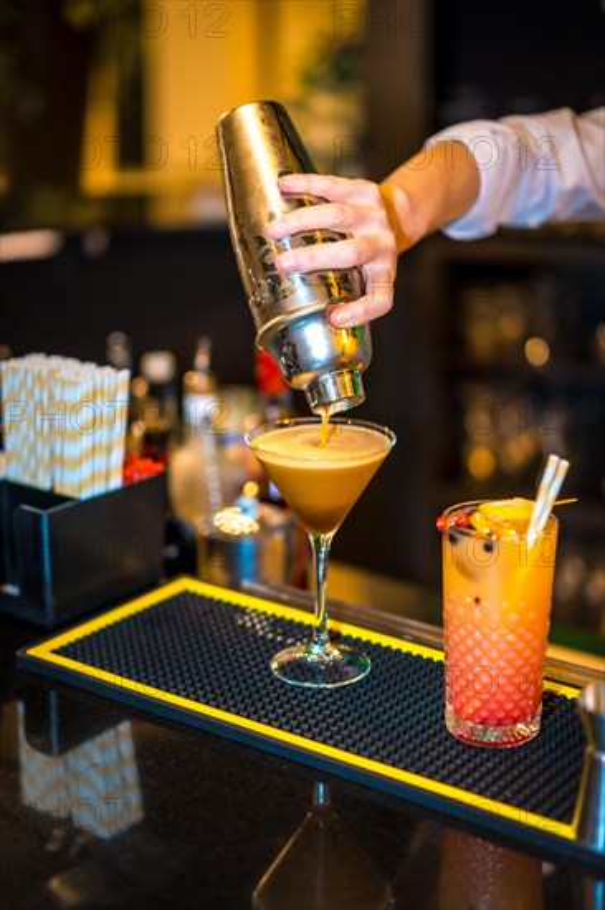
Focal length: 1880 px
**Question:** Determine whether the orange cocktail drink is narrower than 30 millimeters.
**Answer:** No.

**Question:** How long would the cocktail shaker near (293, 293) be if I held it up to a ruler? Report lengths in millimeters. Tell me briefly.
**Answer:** I'd put the cocktail shaker near (293, 293) at 204 millimeters.

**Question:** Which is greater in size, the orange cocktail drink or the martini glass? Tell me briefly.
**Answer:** The martini glass is bigger.

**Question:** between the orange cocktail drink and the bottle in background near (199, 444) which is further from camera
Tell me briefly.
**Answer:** I'd go with the bottle in background.

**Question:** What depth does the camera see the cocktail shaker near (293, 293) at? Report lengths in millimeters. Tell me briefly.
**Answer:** Roughly 1196 millimeters from the viewpoint.

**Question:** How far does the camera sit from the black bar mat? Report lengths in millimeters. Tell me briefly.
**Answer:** It's about 1168 millimeters away.

